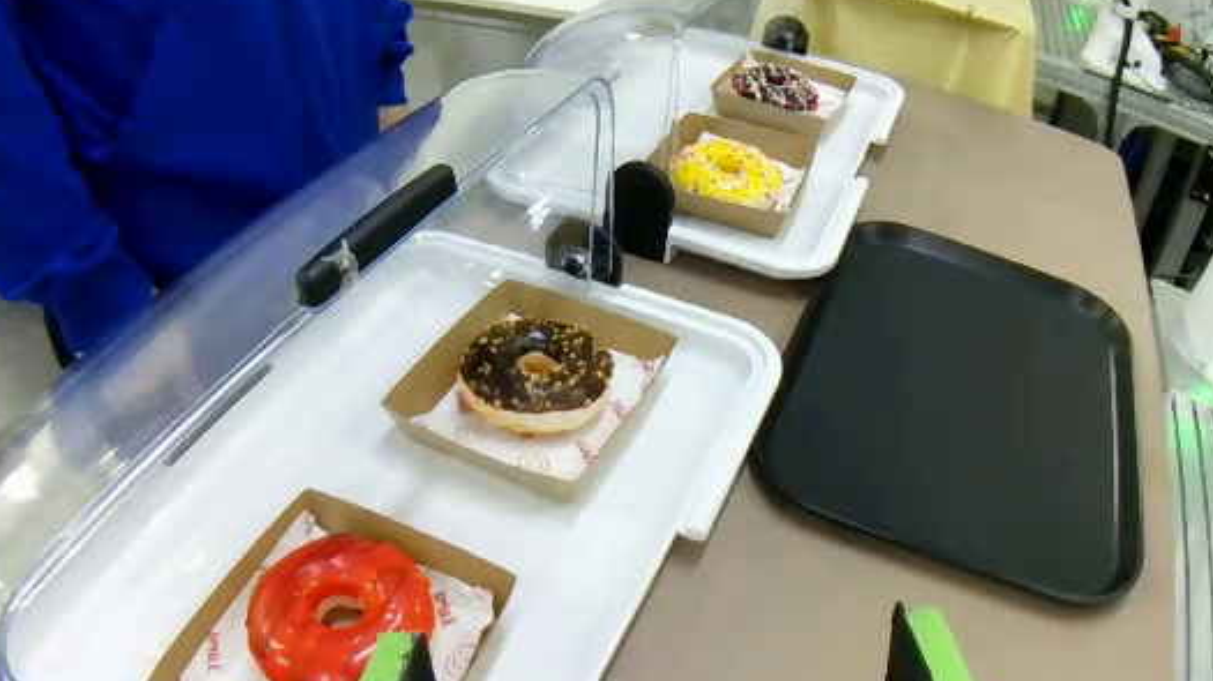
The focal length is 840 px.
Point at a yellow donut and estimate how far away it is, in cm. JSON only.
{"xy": [733, 171], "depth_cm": 68.3}
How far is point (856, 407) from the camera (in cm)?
53.2
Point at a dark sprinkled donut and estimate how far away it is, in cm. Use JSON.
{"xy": [779, 86], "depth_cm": 82.1}
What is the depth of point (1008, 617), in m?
0.42
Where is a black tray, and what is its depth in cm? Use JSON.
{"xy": [950, 418], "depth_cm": 53.0}
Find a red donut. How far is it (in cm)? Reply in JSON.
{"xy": [308, 656], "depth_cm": 35.3}
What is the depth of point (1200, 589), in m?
0.57
